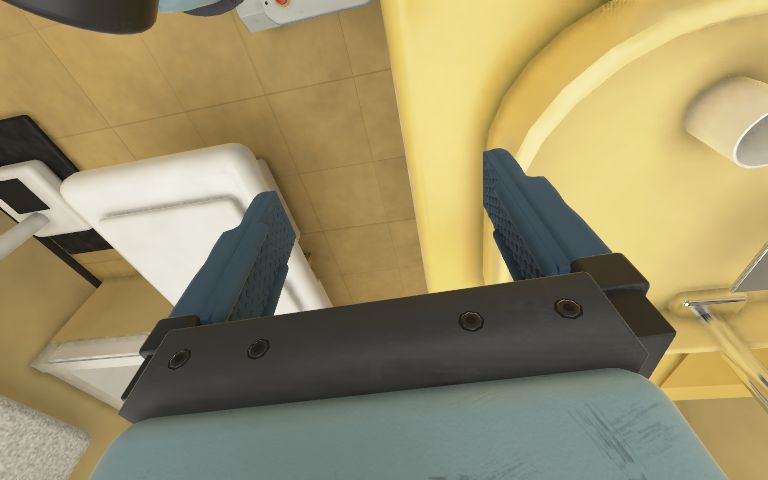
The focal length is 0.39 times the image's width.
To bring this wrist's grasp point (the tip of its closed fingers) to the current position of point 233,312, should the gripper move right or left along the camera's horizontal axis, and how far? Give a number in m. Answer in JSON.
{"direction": "left", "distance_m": 0.047}

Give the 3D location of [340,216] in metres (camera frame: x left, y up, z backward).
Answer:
(0.228, 0.123, -1.663)

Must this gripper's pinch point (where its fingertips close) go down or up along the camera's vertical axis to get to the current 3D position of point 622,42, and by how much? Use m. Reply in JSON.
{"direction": "up", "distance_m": 0.160}

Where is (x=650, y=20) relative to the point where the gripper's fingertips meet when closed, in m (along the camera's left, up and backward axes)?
(-0.243, 0.178, -0.136)

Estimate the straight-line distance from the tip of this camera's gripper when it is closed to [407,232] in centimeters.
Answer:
157.8

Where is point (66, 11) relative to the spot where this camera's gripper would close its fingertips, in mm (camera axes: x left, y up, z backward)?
(221, 140, -71)

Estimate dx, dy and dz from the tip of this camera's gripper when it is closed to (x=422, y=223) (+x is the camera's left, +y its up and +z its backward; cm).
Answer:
(-7.3, 1.0, -44.0)

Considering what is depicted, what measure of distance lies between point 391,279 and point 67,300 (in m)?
1.914

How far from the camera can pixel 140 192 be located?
1.013 meters

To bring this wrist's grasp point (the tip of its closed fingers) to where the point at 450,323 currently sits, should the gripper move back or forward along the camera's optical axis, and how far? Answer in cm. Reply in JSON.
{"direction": "back", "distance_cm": 9.1}

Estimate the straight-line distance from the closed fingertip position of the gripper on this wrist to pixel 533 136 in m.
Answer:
0.271

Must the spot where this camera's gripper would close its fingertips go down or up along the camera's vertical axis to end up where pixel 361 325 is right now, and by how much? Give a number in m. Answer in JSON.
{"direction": "down", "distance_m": 0.038}

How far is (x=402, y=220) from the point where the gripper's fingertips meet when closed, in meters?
1.524

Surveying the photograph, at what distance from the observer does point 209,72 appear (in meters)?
1.216

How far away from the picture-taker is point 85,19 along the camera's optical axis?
231mm

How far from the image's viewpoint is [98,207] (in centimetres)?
105.8

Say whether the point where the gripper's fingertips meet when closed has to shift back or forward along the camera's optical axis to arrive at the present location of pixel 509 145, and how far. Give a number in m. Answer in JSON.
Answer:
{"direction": "forward", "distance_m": 0.235}

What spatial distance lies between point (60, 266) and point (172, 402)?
101.61 inches

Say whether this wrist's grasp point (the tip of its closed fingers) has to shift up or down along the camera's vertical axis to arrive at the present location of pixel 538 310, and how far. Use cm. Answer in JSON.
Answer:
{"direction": "down", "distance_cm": 3.4}

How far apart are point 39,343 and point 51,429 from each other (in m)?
0.460
